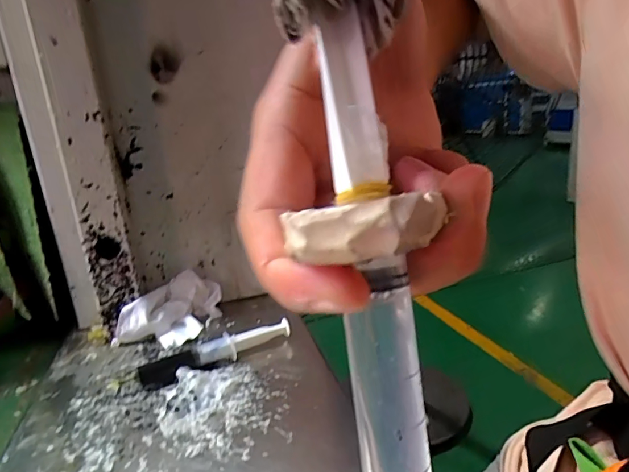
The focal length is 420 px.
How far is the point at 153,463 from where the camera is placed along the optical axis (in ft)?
0.873

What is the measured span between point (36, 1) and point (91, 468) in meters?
0.344

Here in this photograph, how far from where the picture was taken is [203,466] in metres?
0.260

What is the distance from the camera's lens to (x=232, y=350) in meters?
0.366

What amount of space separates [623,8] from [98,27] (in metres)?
0.392

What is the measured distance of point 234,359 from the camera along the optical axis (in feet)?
1.201

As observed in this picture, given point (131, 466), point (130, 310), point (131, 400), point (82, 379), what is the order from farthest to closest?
point (130, 310), point (82, 379), point (131, 400), point (131, 466)

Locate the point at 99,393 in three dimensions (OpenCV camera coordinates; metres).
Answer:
(-0.171, 0.126, 0.338)

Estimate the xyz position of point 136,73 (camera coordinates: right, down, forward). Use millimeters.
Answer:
(-166, -151, 395)

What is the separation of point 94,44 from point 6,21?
2.73 inches

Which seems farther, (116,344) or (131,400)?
(116,344)

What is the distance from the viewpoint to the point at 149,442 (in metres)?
0.283

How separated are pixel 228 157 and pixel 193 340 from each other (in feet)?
0.620

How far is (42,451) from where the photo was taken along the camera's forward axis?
11.21 inches

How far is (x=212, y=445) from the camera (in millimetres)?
277

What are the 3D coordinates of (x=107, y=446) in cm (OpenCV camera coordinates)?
(-13.8, 14.1, 28.3)

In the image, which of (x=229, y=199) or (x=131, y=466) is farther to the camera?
(x=229, y=199)

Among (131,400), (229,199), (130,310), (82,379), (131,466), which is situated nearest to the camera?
(131,466)

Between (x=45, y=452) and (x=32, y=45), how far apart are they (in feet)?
1.013

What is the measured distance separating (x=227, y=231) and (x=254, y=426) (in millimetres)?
225

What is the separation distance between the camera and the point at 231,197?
0.455 meters

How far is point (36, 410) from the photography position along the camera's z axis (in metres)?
0.329

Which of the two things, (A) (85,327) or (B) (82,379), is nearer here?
(B) (82,379)
